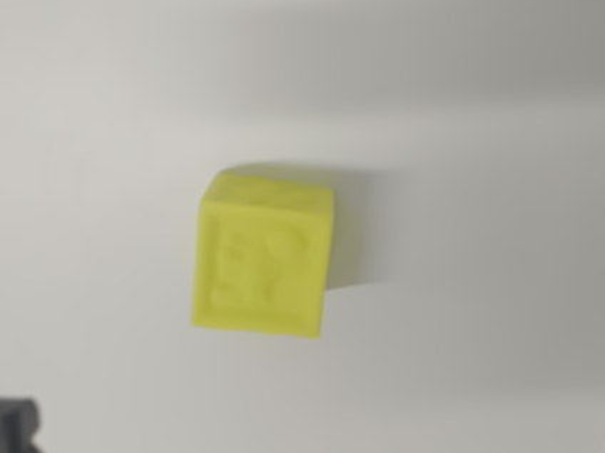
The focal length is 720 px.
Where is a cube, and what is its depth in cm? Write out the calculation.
Location: (264, 228)
Edge pixels: (197, 248), (328, 260)
Size in the image = √((328 - 197)² + (260 - 248)²) = 132 px
Physical size ≈ 5.3 cm
Distance = focal length · physical size / size in the image = 720 · 5.3 / 132 = 28.9 cm
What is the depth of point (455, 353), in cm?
35.8
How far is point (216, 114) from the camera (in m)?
0.325
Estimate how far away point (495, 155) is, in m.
0.331
